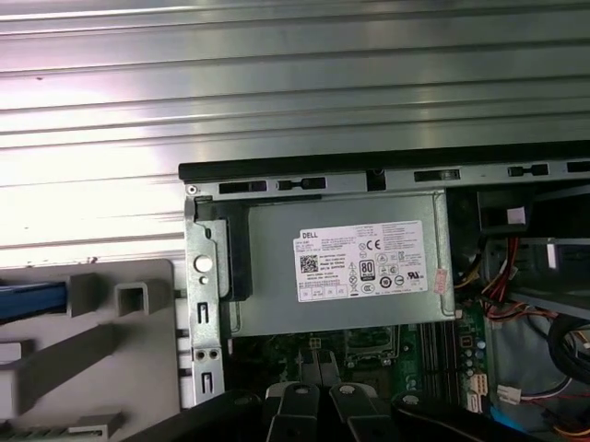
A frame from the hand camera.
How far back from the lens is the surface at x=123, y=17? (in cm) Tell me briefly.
38.1 cm, roughly.
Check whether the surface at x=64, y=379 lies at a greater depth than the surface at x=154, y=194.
No.
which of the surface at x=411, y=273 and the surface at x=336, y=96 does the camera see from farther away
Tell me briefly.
Farther: the surface at x=336, y=96
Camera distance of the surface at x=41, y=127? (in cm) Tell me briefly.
37.4 cm or so.
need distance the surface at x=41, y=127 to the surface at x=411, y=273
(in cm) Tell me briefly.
About 39.0 cm apart.
